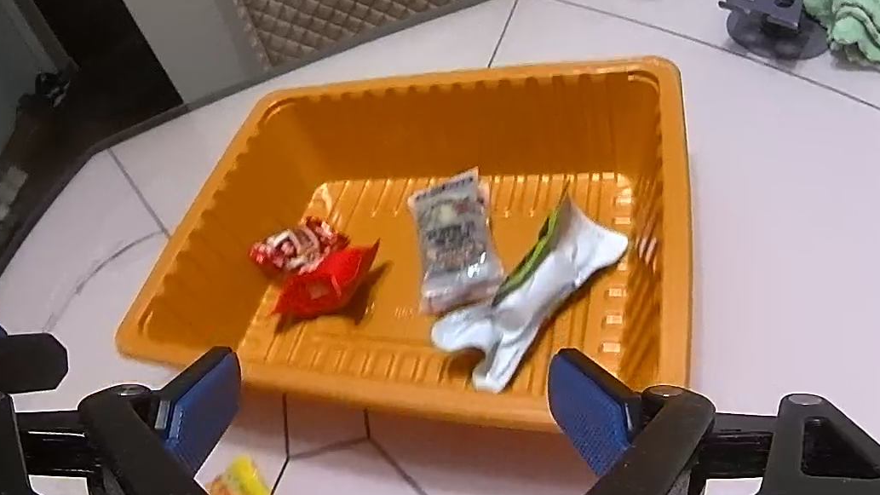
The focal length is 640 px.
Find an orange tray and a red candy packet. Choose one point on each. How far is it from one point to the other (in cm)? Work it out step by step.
Orange tray: pixel (346, 152), depth ≈ 43.5 cm
Red candy packet: pixel (327, 287), depth ≈ 35.0 cm
Gap in the image plane ≈ 8.2 cm
Depth gap = 43.5 − 35.0 = 8.5 cm
Total distance = √(gap in the image plane² + depth gap²) = √(8.2² + 8.5²) = 11.8 cm
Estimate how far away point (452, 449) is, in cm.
28.8
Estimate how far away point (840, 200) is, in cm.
30.4
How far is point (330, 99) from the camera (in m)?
0.41
